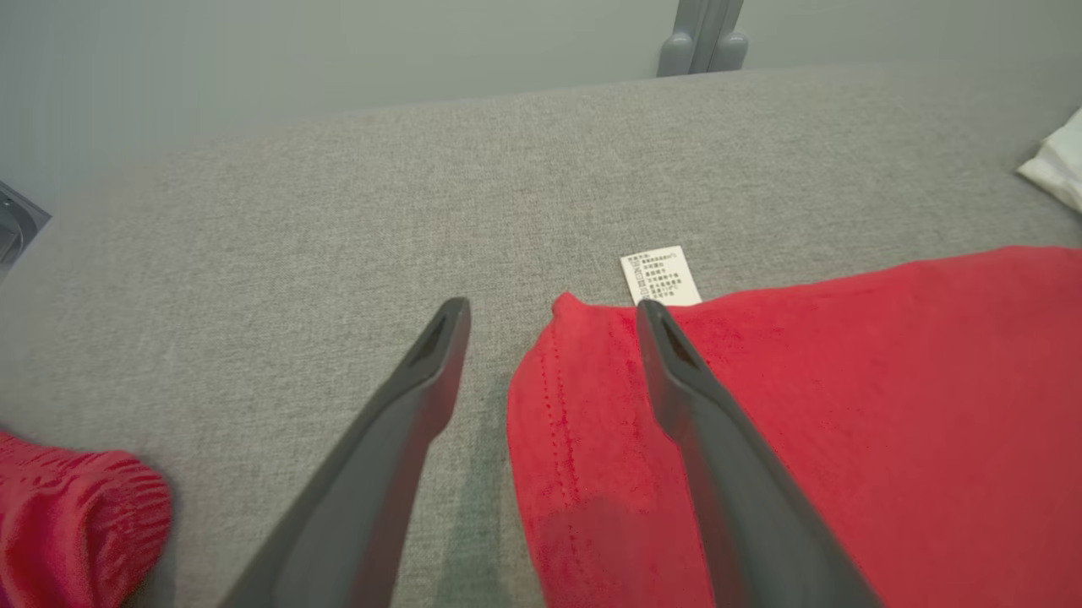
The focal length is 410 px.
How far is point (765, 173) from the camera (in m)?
0.198
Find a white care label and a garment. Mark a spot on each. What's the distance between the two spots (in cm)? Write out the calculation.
White care label: at (655, 268), depth ≈ 16.9 cm
Garment: at (896, 370), depth ≈ 14.3 cm
Offset across the image ≈ 8.8 cm
Depth offset = 16.9 - 14.3 = 2.6 cm
Total distance = √(offset across the image² + depth offset²) = √(8.8² + 2.6²) = 9.2 cm
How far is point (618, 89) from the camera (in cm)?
24.6
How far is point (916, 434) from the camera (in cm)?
13.2
